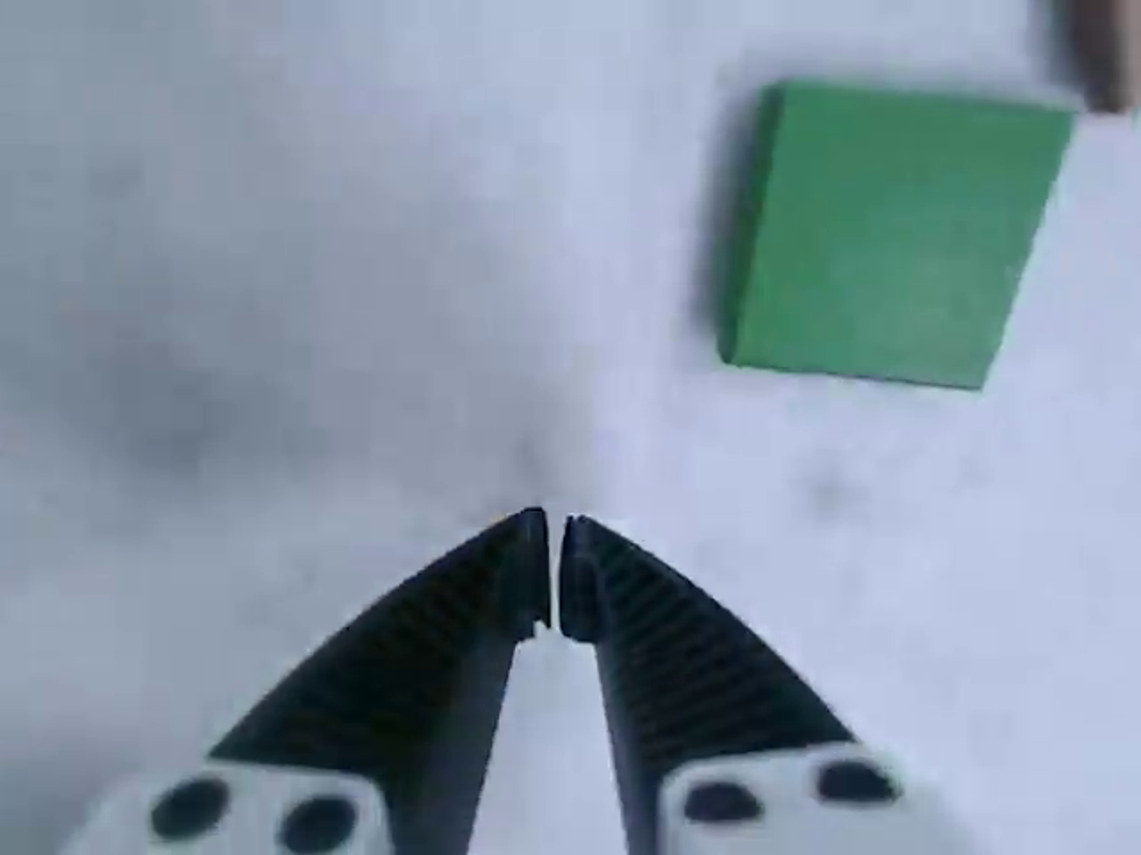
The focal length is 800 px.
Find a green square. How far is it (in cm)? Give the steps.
Pixel: (892, 230)
Edges: (718, 217), (1031, 249)
Span in pixels = √((1031 - 718)² + (249 - 217)²) = 315 px
Physical span ≈ 3.9 cm
Depth = focal length × physical span / span in pixels = 800 × 3.9 / 315 = 9.9 cm
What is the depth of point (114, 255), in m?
0.112
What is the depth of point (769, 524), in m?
0.127
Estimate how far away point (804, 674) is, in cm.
13.9
